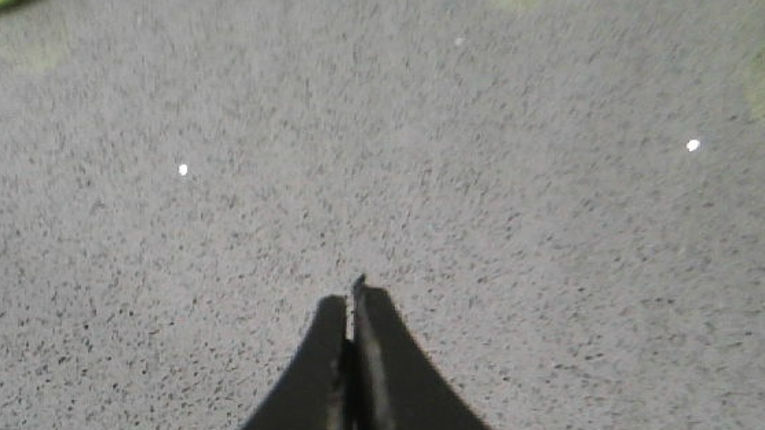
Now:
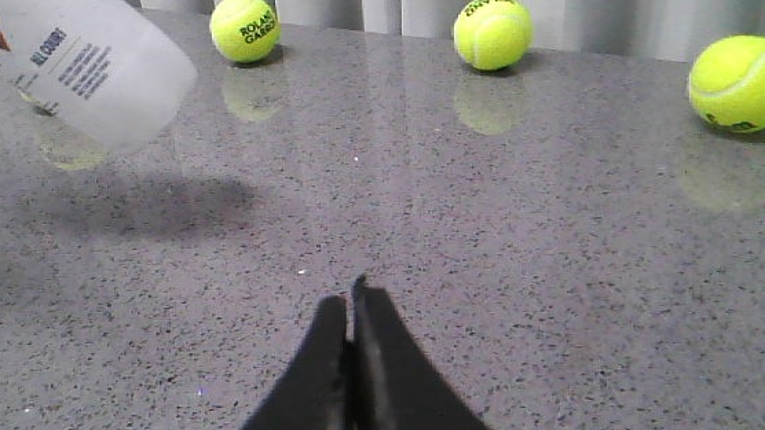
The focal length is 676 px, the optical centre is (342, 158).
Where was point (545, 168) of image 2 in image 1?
[592, 108]
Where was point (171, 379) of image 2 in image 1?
out of view
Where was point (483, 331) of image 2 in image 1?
[518, 376]
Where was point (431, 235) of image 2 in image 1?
[454, 221]
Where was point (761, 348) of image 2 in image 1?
out of view
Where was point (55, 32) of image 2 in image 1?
moved
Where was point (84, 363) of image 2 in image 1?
[65, 418]
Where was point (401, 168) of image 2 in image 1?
[416, 107]
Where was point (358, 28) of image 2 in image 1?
out of view
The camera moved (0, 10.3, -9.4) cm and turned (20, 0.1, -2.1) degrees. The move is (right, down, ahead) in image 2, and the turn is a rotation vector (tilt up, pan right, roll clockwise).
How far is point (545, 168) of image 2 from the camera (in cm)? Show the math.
Same point in image 1: (592, 108)
Lens distortion: small
With the camera's turn undone = (592, 108) rotated by (-20, -0.1, 2.1) degrees = (598, 359)
Shift in y = 359 - 168 = 191 px
Pixels from centre = 359 - 158 = 201 px
Depth = (focal length · move down - pixels from centre · move ahead) / shift = (676 · 10.3 - 201 · (-9.4)) / 191 = (6962.8 - (-1889.4)) / 191 = 8852.2 / 191 = 46.3 cm
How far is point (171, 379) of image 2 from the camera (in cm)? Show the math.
Same point in image 1: out of view, so can't triangulate
Depth ≈ 32.0 cm
